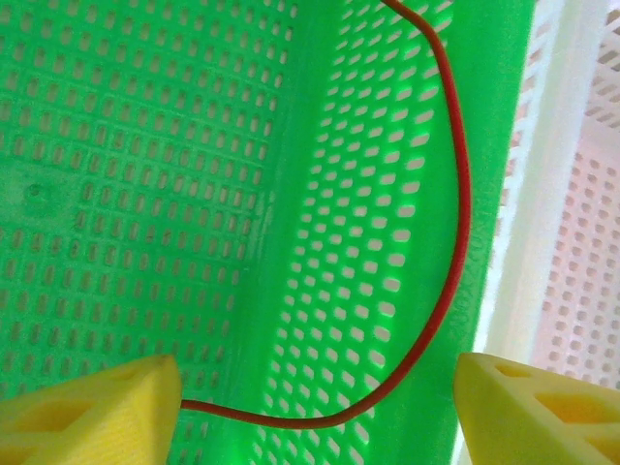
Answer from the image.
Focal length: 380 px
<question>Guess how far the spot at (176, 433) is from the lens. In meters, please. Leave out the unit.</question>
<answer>0.165</answer>
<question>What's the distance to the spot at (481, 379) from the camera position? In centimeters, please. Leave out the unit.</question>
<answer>8.0</answer>
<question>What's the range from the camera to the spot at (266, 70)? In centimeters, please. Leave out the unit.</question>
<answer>17.4</answer>
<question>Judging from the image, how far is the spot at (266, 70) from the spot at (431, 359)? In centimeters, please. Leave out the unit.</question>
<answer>14.1</answer>
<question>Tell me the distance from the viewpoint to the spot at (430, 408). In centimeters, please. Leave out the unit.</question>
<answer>9.5</answer>
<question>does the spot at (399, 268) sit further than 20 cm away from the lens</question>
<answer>nope</answer>
